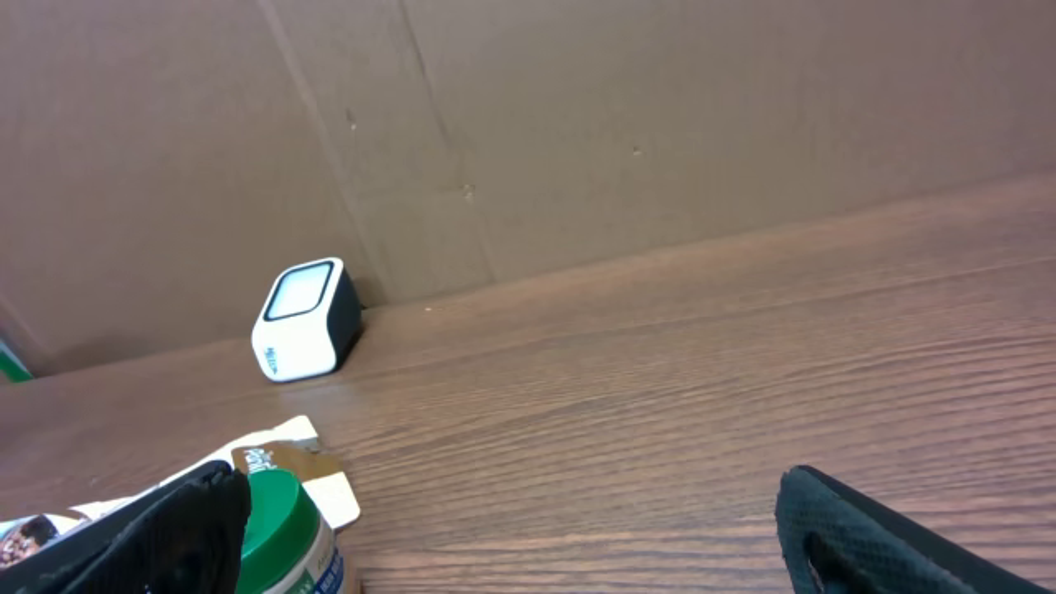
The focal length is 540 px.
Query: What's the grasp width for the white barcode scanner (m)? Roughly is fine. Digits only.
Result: 0.12
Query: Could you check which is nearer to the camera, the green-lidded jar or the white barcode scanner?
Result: green-lidded jar
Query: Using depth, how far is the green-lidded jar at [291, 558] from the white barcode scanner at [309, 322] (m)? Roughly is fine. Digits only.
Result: 0.33
